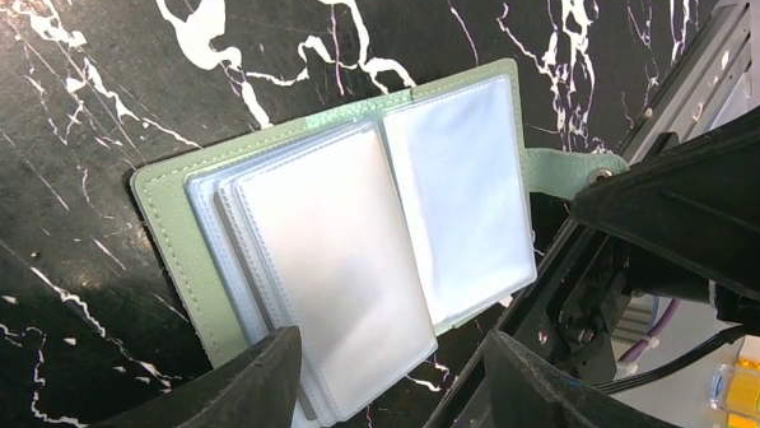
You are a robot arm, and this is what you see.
Counting only the direction the gripper points, the grey-green bifold card holder at pixel column 371, row 214 is ahead of the jaw tips by 4.9 cm.
Counting only the direction the gripper points, the thin pale credit cards at pixel column 335, row 271 is ahead of the jaw tips by 2.8 cm.
Measured sideways from the fingers, the position of the grey-green bifold card holder at pixel column 371, row 214 is 0.8 cm to the left.
With respect to the gripper tips, the lateral displacement of the thin pale credit cards at pixel column 335, row 271 is 1.9 cm to the left.
